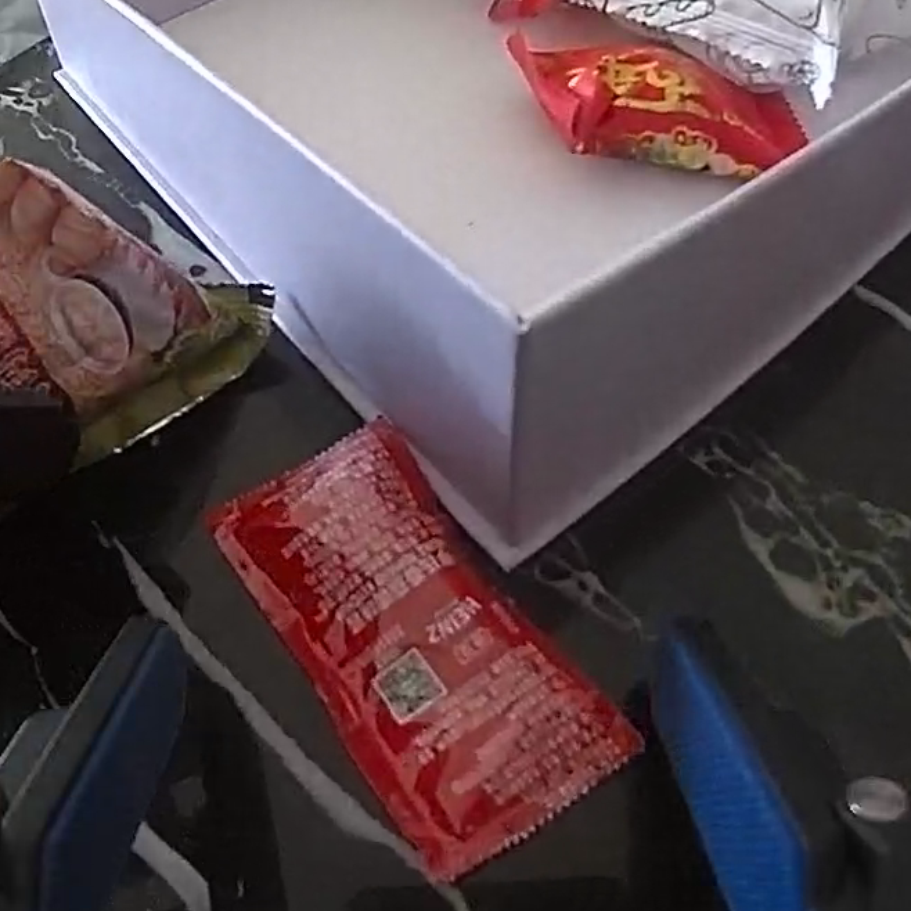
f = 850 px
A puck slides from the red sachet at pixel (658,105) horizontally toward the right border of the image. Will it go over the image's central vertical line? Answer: No
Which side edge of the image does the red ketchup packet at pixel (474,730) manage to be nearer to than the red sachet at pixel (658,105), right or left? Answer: Left
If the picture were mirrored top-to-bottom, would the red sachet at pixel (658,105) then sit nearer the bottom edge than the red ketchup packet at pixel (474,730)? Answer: Yes
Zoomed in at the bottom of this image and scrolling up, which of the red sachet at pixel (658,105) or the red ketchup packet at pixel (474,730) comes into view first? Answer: The red ketchup packet
